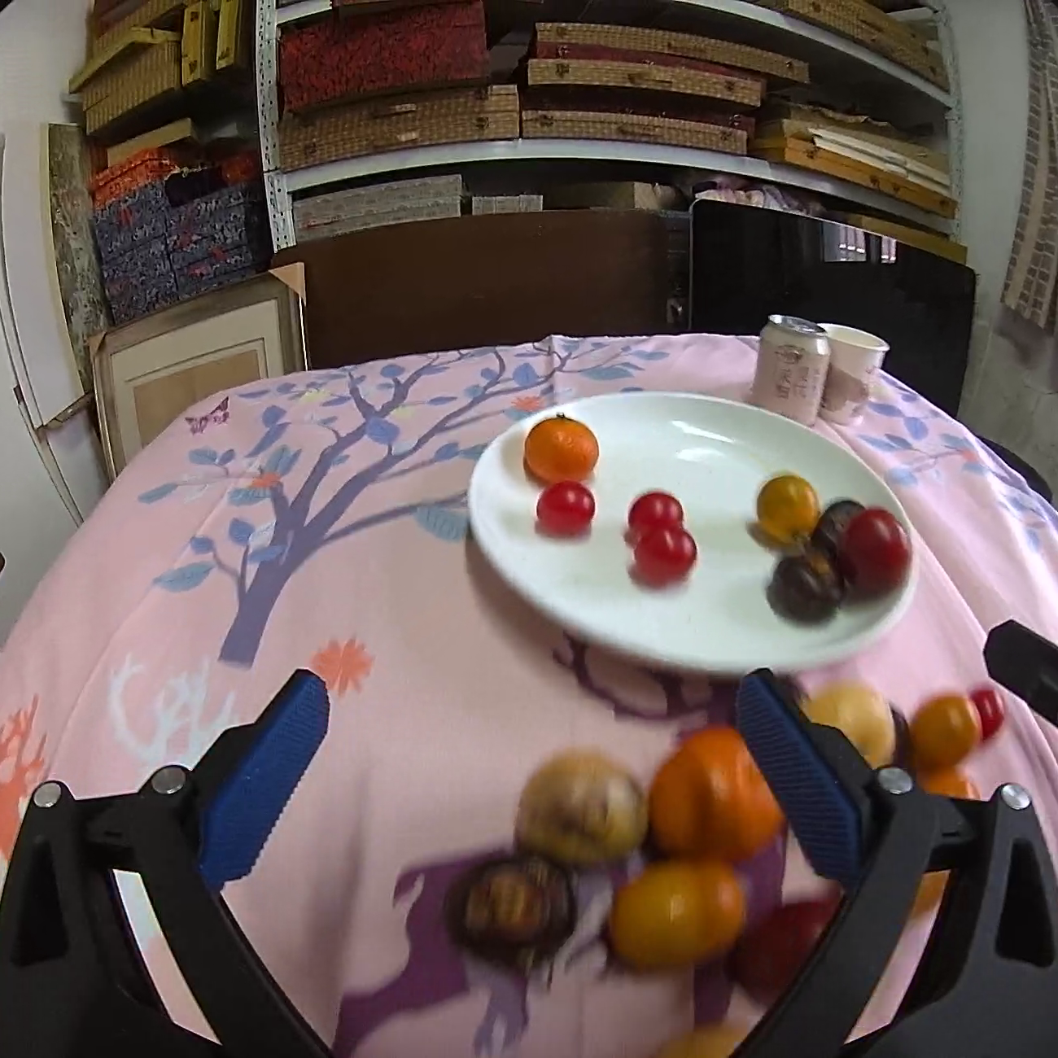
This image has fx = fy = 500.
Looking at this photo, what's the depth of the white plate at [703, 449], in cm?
34.9 cm
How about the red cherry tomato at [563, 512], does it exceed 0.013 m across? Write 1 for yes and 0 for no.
1
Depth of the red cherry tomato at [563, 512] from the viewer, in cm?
26.4 cm
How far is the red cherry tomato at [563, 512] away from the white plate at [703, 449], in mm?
148 mm
